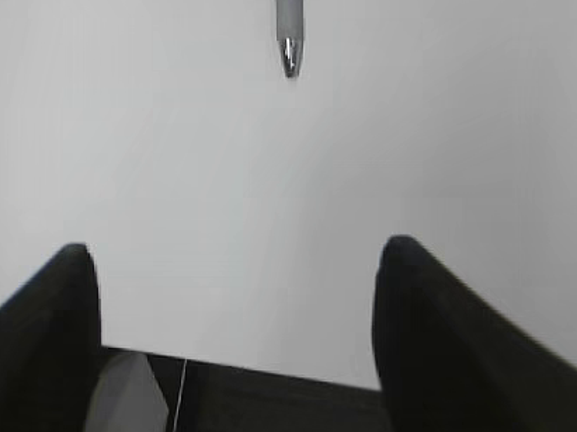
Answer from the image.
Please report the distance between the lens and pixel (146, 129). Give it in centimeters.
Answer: 29.6 centimeters
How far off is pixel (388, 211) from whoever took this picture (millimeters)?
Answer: 307 millimeters
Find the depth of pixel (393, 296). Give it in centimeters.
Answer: 11.0 centimeters
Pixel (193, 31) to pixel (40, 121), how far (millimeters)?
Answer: 77 millimeters
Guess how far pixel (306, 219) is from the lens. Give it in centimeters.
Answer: 30.5 centimeters
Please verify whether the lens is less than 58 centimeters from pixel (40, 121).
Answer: yes
